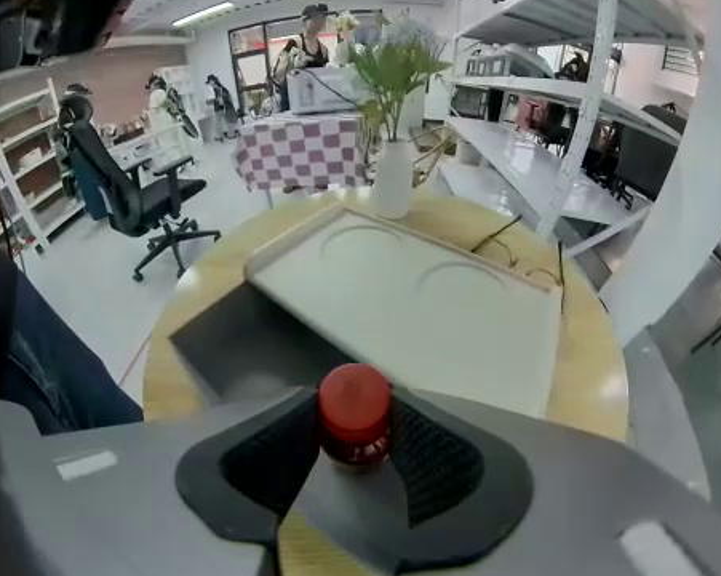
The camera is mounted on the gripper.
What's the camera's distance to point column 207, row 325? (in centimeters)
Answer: 18.0 cm.
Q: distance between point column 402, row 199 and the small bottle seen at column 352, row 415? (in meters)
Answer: 0.343 m.
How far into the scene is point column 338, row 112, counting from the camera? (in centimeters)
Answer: 115.9 cm.
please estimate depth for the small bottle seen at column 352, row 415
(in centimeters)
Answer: 9.3 cm.
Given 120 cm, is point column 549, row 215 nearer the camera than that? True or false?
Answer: True.
